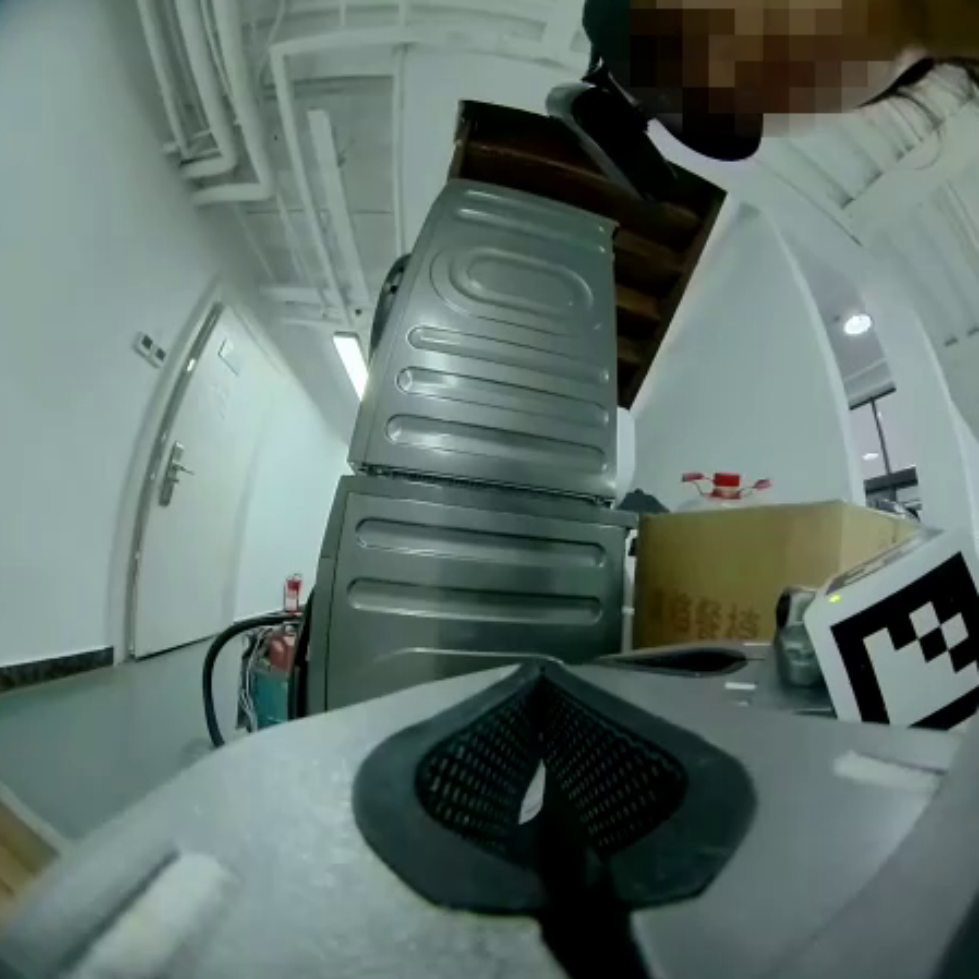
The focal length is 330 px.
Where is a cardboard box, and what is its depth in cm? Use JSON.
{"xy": [711, 570], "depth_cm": 60.6}
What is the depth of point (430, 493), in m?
0.497
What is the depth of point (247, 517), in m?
1.950
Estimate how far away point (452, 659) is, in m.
0.462
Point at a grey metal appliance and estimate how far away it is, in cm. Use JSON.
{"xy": [474, 548], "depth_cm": 50.1}
